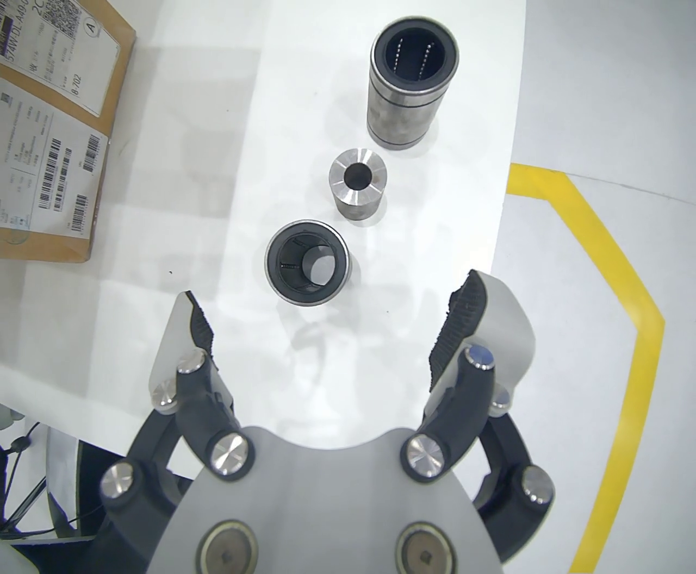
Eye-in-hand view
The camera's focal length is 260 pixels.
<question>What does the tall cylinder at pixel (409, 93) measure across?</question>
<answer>47 millimeters</answer>
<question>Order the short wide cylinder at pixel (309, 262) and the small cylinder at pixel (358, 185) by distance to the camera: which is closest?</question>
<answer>the small cylinder</answer>
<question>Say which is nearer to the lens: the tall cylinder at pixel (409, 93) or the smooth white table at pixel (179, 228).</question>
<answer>the tall cylinder</answer>
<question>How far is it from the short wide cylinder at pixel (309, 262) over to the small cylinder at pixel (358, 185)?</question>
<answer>77 millimeters</answer>
